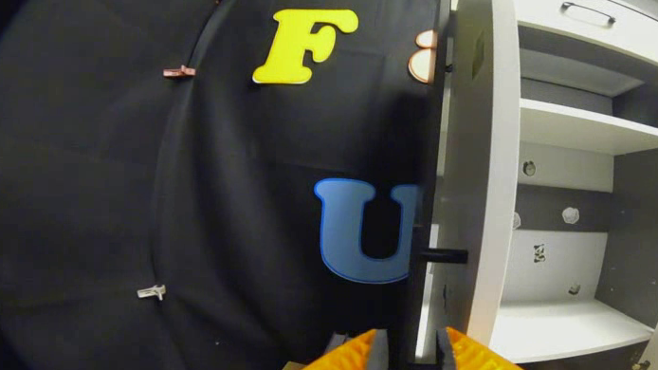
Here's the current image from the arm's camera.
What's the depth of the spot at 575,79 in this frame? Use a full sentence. The z-distance from the camera to the spot at 575,79 is 17.3 inches.
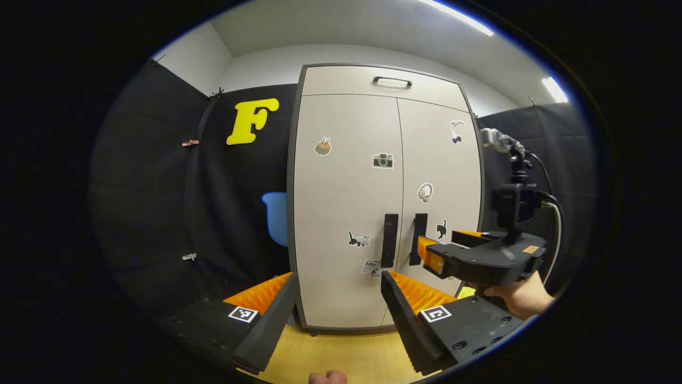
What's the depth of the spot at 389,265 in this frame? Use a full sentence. The z-distance from the camera to the spot at 389,265 is 14.3 inches.
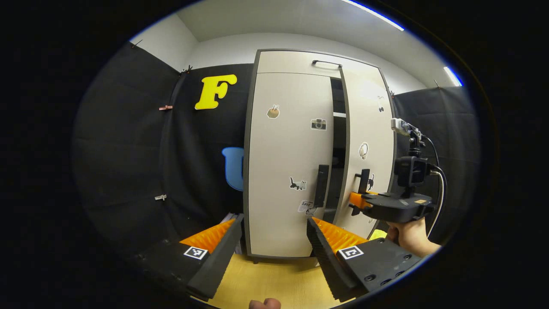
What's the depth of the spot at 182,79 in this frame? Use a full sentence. The z-distance from the camera to the spot at 182,79 is 26.7 inches.
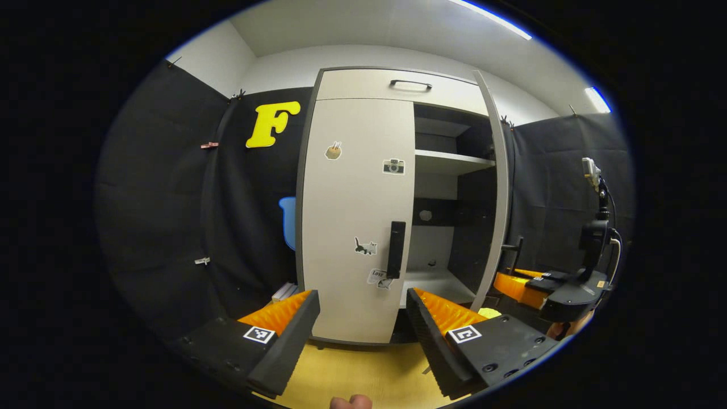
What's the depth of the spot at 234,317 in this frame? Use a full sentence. The z-distance from the camera to the spot at 234,317 is 28.8 inches.
